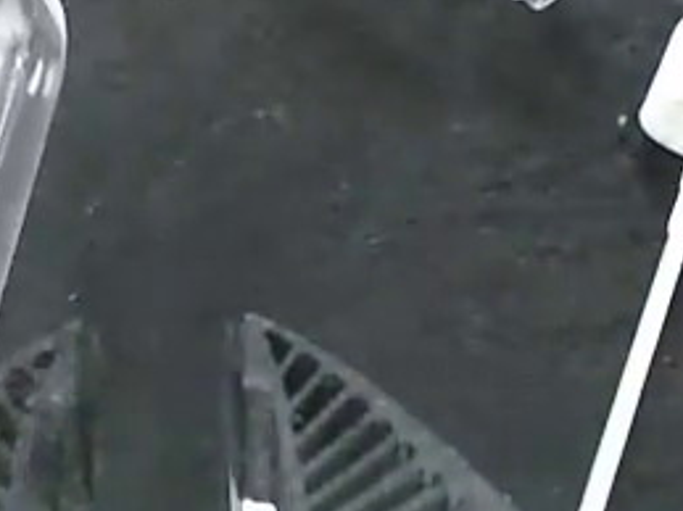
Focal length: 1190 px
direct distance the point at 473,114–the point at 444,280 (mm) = 29
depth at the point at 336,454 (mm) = 111
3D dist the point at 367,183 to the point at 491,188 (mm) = 21
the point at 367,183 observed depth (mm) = 203
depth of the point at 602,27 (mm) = 208
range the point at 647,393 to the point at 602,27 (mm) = 62
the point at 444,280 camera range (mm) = 201
